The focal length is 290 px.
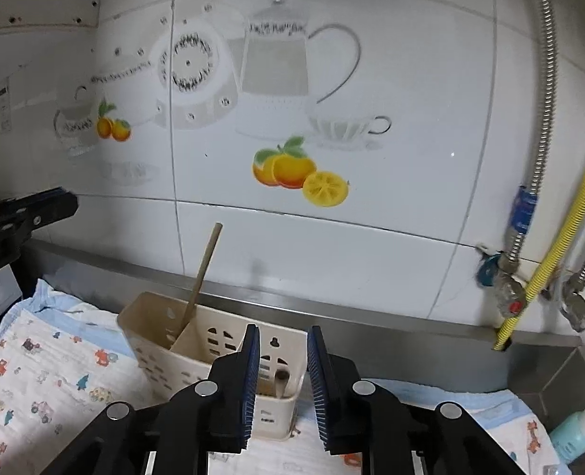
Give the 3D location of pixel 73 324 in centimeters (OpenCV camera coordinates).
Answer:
(-39.3, 14.8, 39.4)

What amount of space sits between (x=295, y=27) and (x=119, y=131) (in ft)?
0.794

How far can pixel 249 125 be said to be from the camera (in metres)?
0.277

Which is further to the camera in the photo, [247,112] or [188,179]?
[188,179]

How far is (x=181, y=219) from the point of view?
1.126 feet

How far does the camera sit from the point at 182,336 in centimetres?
28.3

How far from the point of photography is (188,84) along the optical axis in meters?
0.265

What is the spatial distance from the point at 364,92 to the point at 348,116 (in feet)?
0.093

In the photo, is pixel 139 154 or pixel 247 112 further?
pixel 139 154

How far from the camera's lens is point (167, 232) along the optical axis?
357 millimetres

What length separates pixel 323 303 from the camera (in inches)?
13.97

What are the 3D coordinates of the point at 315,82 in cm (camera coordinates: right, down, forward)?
(2.3, -14.7, 24.6)

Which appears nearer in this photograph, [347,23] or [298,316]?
[347,23]

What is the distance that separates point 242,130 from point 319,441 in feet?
1.193

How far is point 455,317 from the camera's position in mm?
326

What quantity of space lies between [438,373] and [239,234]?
0.333m

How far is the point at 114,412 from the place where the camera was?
0.185 feet
